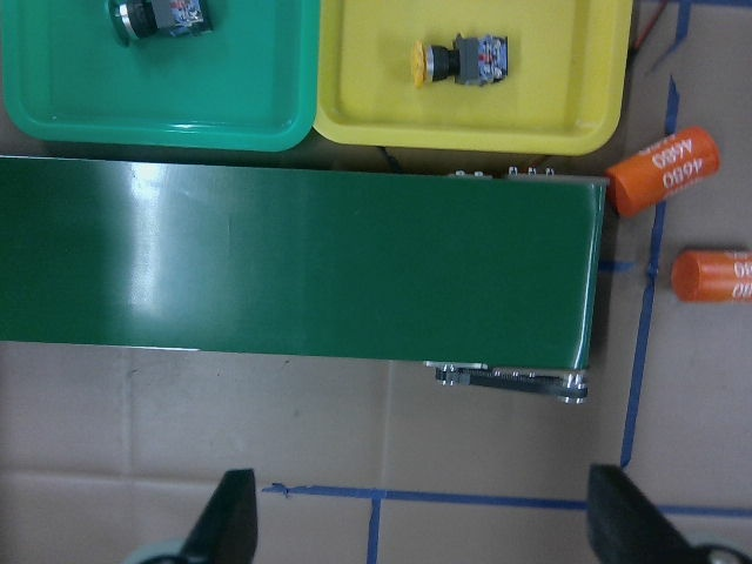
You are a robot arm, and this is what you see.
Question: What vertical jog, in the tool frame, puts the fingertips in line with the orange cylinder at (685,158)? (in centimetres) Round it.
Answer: Up: 13cm.

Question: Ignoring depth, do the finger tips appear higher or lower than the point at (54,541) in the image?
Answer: Higher.

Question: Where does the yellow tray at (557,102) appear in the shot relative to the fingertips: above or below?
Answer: Above.

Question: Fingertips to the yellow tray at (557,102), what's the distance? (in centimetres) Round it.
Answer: 41cm.

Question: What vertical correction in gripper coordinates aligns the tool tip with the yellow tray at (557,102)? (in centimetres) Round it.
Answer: Up: 19cm.

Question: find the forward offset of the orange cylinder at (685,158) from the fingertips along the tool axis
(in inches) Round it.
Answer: 11in.

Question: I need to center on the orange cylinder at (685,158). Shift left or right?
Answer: Right.

